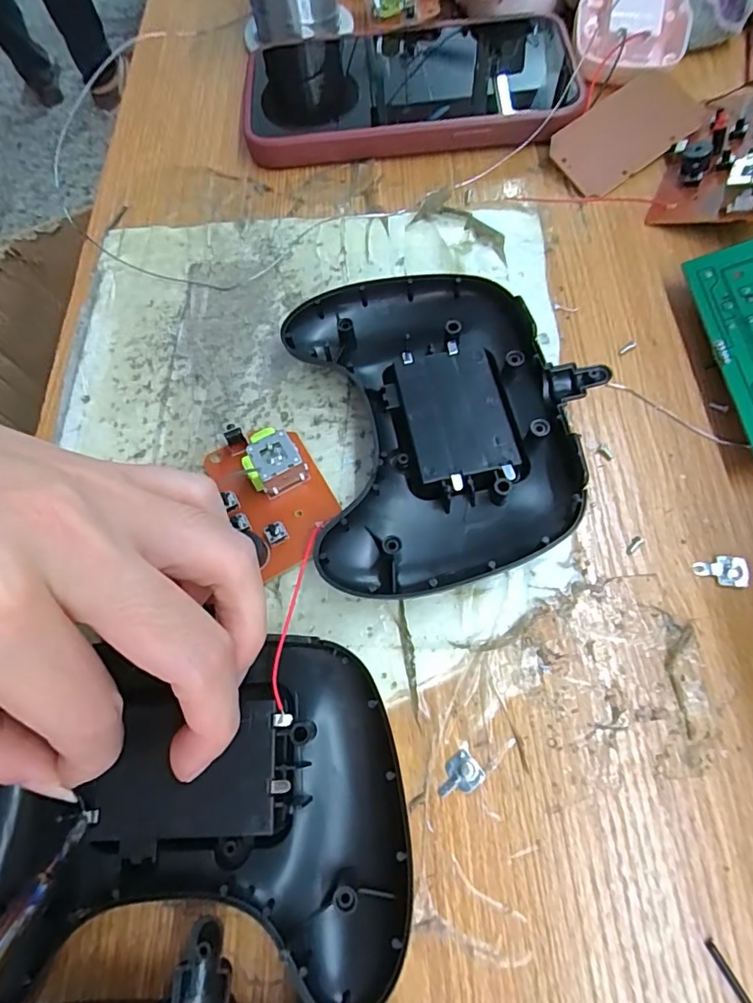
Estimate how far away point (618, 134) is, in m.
0.24
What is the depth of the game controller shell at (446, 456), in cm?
18.7
